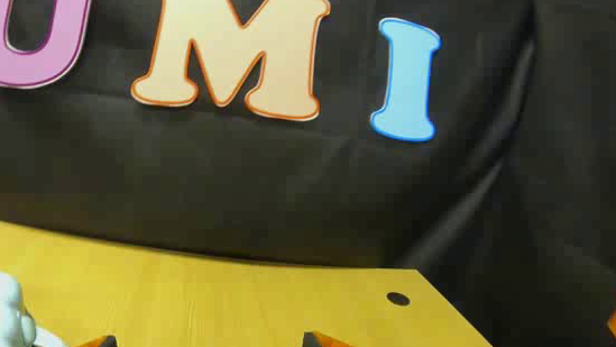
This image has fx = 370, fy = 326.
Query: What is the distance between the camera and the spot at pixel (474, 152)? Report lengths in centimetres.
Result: about 77.9 cm
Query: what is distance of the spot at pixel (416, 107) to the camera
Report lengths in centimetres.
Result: about 68.7 cm
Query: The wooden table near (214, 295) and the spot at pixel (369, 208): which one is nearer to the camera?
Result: the wooden table near (214, 295)
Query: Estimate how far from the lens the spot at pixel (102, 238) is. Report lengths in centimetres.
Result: about 57.5 cm
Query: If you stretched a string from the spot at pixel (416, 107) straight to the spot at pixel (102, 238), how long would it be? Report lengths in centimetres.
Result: about 67.2 cm
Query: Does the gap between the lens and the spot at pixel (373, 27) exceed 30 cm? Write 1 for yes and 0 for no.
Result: 1
